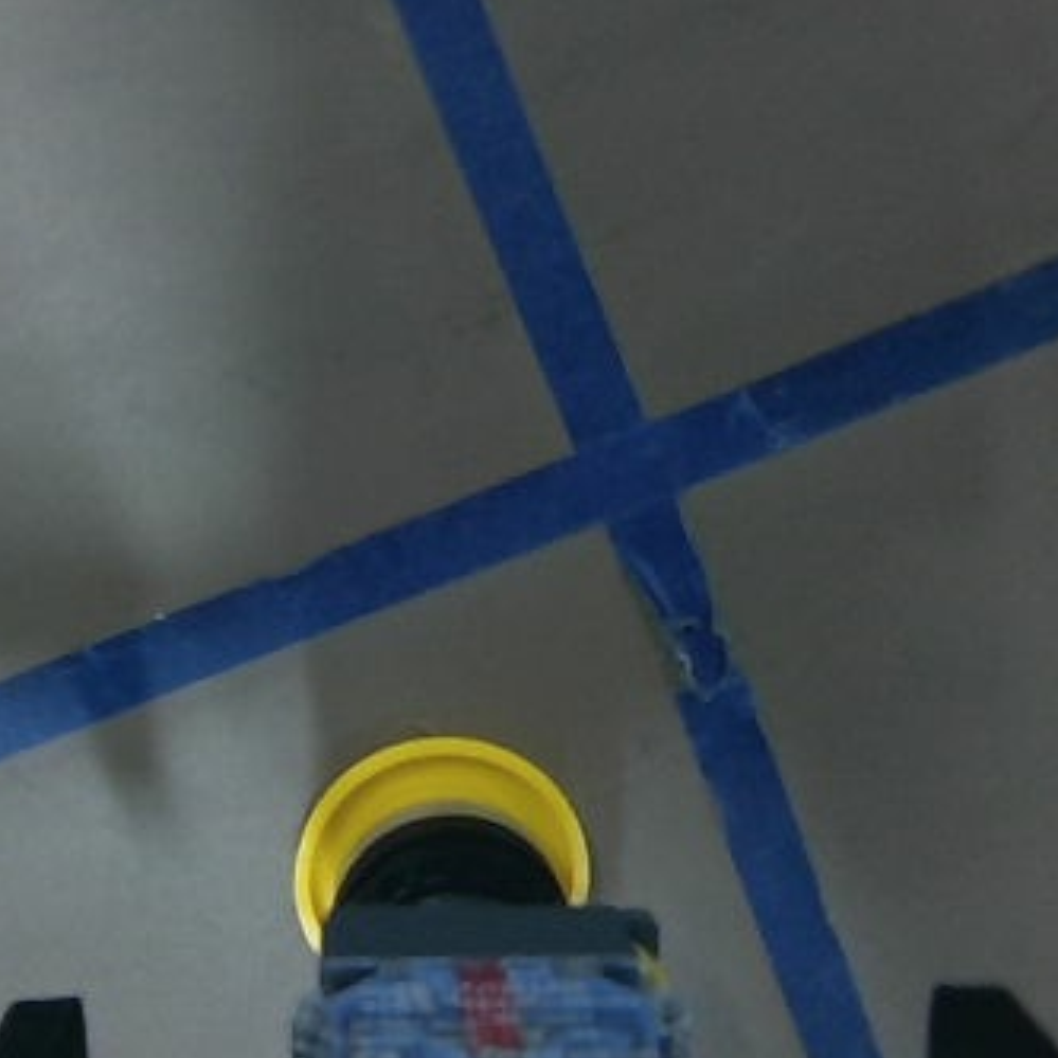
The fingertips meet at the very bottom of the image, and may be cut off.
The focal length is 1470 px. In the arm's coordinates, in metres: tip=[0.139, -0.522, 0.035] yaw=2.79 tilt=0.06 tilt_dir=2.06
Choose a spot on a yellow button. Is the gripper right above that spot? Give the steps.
Yellow button: at (446, 776)
Spot straight below the gripper: (498, 1033)
Error right in the picture ≈ -0.002 m
Error up in the picture ≈ 0.016 m
Picture right, in the arm's axes = (cos(yaw), sin(yaw)) = (cos(2.79), sin(2.79)) = (-0.939, 0.344)
Picture up, in the arm's axes = (-sin(yaw), cos(yaw)) = (-0.344, -0.939)
Move = error right × picture right + error up × picture up = -0.002 × (-0.939, 0.344) + 0.016 × (-0.344, -0.939) = (-0.004, -0.016) m
Target = tip + move = (0.139, -0.522) + (-0.004, -0.016) = (0.135, -0.538) m
Distance to move = √((-0.004)² + (-0.016)²) = 0.016 m
Lined up (within 0.02 m)? 0.016 < 0.02, so yes
